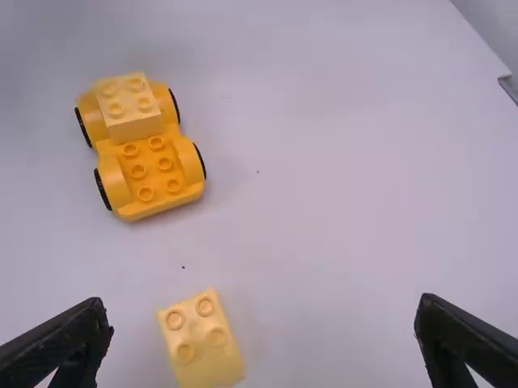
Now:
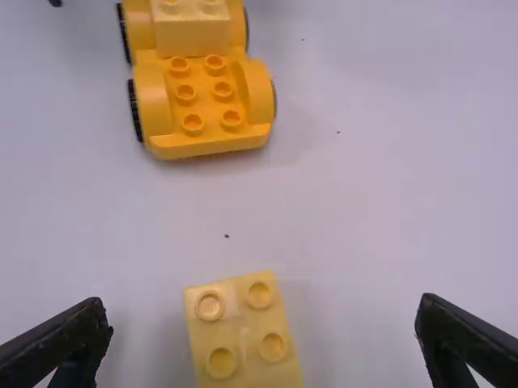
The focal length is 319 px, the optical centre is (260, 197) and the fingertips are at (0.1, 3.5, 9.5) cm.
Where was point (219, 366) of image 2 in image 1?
[183, 356]
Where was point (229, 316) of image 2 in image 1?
[187, 323]
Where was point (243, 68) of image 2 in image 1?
[175, 147]
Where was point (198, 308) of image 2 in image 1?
[167, 321]
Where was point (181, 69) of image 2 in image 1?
[132, 152]
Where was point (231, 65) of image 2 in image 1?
[169, 142]
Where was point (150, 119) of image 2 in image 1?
[115, 196]
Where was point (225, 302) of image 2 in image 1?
[184, 314]
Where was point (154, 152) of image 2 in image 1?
[121, 217]
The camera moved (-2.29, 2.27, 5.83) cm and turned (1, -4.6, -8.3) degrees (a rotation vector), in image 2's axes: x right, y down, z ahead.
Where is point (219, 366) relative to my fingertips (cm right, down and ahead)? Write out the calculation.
Match in image 1: (183, 356)
Lens distortion: small
Corrected for the turn = (183, 356) rotated by (-1, 4.6, 8.3) degrees = (187, 349)
Parallax in x = 187 - 219 = -32 px
Pixels from centre = 187 - 260 = -73 px
Depth = (focal length * move right - pixels from centre * move ahead) / parallax = (319 * (-2.29) - (-73) * 5.83) / (-32) = (-730.51 - (-425.59)) / (-32) = -304.92 / (-32) = 9.5 cm
Right of the camera = (x - centre x) * depth / focal length = (219 - 260) * 9.5 / 319 = -1.2 cm
Down from the camera = (y - centre y) * depth / focal length = (366 - 197) * 9.5 / 319 = 5.0 cm
From the fingertips = (right, down, depth) - fingertips = (-1.2, 5.0, 9.5) - (0.1, 3.5, 9.5) = (-1.3, 1.5, 0.0) cm
If I closed now, would that point be between the fingertips? maybe
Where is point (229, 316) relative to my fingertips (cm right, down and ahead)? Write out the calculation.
Match in image 1: (187, 323)
Lens distortion: small
Corrected for the turn = (187, 323) rotated by (-1, 4.6, 8.3) degrees = (196, 317)
Parallax in x = 196 - 229 = -33 px
Pixels from centre = 196 - 260 = -64 px
Depth = (focal length * move right - pixels from centre * move ahead) / parallax = (319 * (-2.29) - (-64) * 5.83) / (-33) = (-730.51 - (-373.12)) / (-33) = -357.39 / (-33) = 10.8 cm
Right of the camera = (x - centre x) * depth / focal length = (229 - 260) * 10.8 / 319 = -1.0 cm
Down from the camera = (y - centre y) * depth / focal length = (316 - 197) * 10.8 / 319 = 4.0 cm
From the fingertips = (right, down, depth) - fingertips = (-1.0, 4.0, 10.8) - (0.1, 3.5, 9.5) = (-1.1, 0.5, 1.3) cm
If I closed now, would that point be between the fingertips? maybe
